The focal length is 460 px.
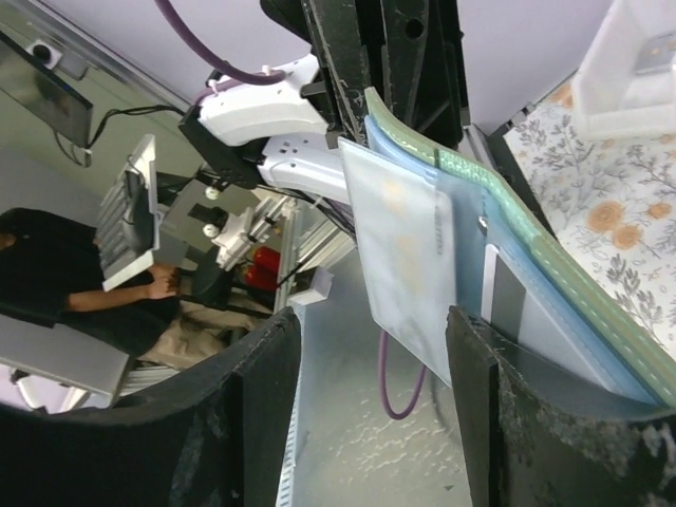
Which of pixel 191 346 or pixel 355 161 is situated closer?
pixel 355 161

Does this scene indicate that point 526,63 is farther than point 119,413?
Yes

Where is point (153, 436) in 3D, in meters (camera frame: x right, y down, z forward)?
(-0.022, 0.022, 0.055)

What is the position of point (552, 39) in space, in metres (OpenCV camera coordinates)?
(0.334, -0.332, 0.682)

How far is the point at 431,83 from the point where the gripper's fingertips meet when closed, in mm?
129

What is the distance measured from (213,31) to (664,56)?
606 mm

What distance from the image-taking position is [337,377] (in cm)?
72.6

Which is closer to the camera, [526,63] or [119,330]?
[526,63]

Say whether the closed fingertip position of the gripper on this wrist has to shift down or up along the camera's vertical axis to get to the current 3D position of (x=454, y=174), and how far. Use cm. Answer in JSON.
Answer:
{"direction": "up", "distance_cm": 4.1}

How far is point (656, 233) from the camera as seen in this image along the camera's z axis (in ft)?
1.368

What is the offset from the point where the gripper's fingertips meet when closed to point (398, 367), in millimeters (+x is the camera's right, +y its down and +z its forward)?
(72, 136, 472)

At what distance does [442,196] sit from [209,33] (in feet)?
2.239

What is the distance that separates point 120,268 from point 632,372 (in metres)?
0.853

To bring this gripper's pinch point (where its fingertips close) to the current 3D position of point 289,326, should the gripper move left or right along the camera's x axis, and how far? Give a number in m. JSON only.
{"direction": "left", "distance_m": 0.026}

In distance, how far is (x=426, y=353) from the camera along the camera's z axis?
0.180m

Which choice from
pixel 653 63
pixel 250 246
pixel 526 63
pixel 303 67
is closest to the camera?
pixel 303 67

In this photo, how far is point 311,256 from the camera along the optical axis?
1.046 metres

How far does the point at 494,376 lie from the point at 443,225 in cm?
5.3

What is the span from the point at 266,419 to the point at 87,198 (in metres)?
2.731

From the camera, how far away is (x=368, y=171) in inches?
6.11

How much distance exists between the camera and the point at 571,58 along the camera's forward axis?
2.293 feet

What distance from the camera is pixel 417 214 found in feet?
0.460

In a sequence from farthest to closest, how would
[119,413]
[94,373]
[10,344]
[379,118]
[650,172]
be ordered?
[94,373]
[10,344]
[650,172]
[379,118]
[119,413]

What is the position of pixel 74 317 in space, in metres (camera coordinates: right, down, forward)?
(-1.121, 0.274, 2.036)

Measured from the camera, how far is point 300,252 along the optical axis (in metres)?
1.109

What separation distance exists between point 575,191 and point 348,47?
43.1 centimetres

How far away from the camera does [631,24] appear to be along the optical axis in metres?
0.520
